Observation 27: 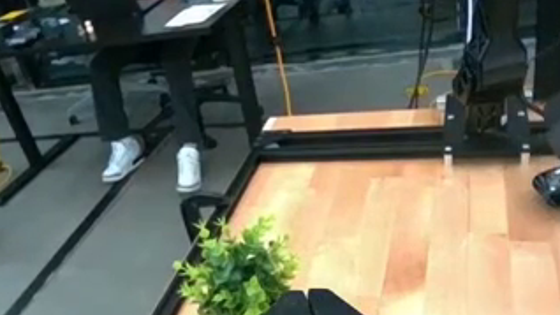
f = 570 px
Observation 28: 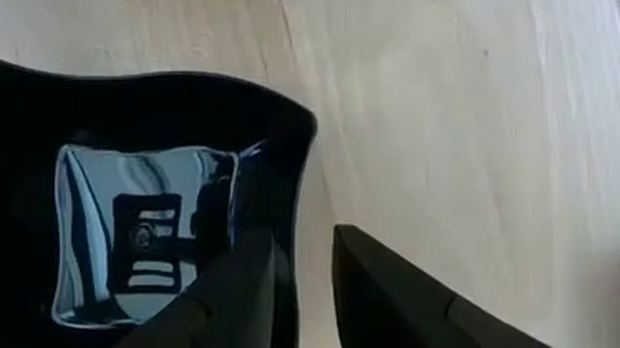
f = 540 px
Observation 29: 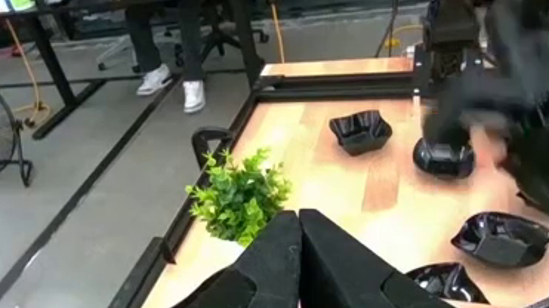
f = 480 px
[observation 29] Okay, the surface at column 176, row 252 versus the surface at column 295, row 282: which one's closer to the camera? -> the surface at column 295, row 282
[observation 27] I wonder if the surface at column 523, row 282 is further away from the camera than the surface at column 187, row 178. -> no
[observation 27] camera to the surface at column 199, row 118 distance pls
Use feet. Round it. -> 8 ft
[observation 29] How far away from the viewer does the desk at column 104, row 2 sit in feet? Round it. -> 7 ft
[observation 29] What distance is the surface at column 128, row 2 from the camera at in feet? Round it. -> 7 ft
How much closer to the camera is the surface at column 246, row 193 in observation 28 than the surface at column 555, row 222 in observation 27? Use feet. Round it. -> 2 ft
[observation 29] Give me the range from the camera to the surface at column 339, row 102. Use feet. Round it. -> 3 ft
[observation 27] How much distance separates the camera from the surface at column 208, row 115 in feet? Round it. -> 10 ft
